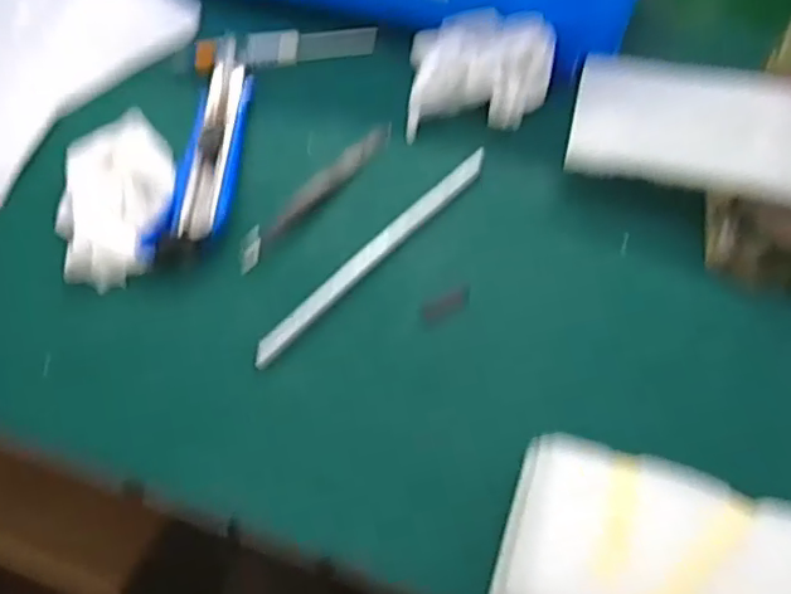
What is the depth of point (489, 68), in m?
0.451
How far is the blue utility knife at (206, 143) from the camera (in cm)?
44.4
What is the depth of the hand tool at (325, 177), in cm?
44.9
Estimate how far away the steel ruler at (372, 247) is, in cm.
42.0
